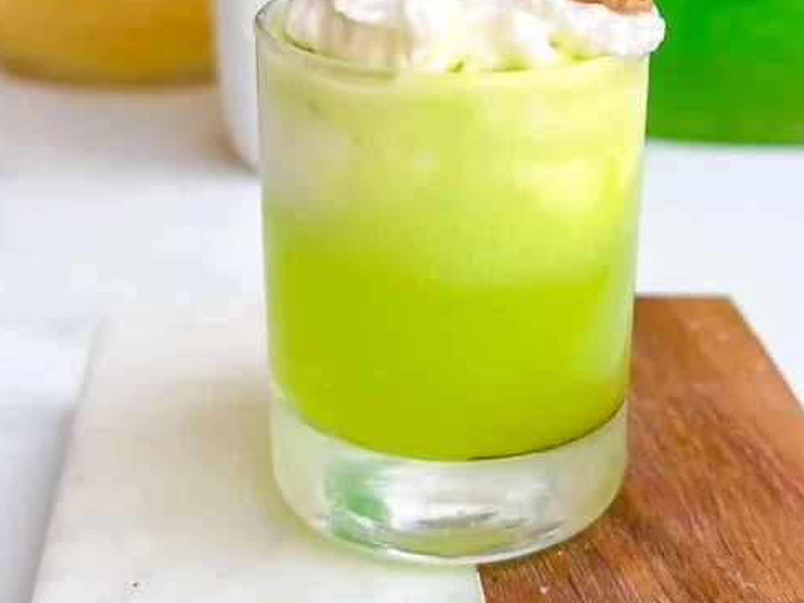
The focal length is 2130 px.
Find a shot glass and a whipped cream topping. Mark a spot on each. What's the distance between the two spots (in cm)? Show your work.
Shot glass: pixel (450, 295), depth ≈ 27.9 cm
Whipped cream topping: pixel (447, 17), depth ≈ 27.4 cm
Difference across the image ≈ 3.7 cm
Depth difference = 27.9 − 27.4 = 0.5 cm
Distance = √(difference across the image² + depth difference²) = √(3.7² + 0.5²) = 3.7 cm
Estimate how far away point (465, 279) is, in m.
0.278
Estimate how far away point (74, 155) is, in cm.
42.4
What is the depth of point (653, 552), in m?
0.281
